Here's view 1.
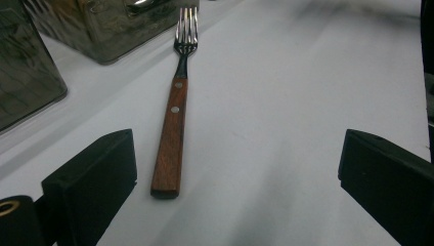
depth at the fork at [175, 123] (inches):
6
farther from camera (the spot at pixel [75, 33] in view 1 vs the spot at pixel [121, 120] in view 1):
spot at pixel [75, 33] in view 1
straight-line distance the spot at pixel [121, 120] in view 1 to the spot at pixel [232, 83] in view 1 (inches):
4
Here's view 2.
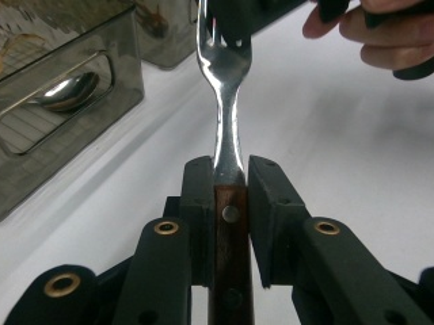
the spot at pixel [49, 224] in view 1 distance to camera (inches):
2
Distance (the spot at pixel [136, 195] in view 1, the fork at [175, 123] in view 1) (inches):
2
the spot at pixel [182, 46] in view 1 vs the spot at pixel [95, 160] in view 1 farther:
spot at pixel [182, 46] in view 1
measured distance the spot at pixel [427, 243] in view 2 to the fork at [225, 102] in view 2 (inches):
6
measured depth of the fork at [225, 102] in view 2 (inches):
5
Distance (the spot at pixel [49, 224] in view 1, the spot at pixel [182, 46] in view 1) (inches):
8
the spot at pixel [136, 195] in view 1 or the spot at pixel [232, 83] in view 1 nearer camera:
spot at pixel [136, 195] in view 1
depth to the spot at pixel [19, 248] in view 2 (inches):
6
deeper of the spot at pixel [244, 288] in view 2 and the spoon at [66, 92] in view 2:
spoon at [66, 92] in view 2
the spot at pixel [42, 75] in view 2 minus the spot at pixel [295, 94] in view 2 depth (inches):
-5
